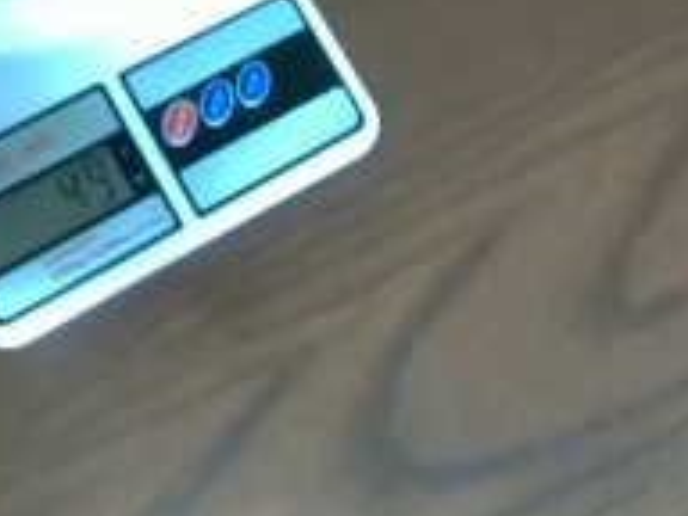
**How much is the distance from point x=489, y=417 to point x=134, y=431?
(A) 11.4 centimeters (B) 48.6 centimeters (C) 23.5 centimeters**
A

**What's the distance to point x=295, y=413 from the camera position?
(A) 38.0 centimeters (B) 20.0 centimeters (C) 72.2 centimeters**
A

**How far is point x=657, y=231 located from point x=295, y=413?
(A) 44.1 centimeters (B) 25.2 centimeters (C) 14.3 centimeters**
C

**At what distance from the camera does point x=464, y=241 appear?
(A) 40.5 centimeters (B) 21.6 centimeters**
A

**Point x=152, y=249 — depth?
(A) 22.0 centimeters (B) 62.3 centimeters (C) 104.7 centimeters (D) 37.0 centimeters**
D

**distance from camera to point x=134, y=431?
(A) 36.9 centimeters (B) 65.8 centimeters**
A

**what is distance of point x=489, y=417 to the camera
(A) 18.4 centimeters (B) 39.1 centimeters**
B

